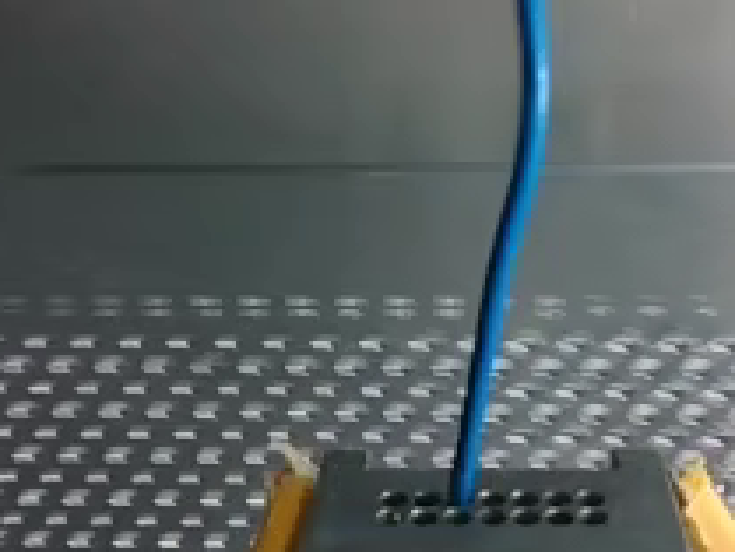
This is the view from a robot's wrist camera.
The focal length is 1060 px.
* **estimated depth of the surface at (687, 191):** 40 centimetres
* **Euclidean distance the surface at (441, 107) to the surface at (156, 265):** 13 centimetres
* **the surface at (546, 191) depth from viewpoint:** 41 centimetres
* **camera range to the surface at (441, 107):** 41 centimetres
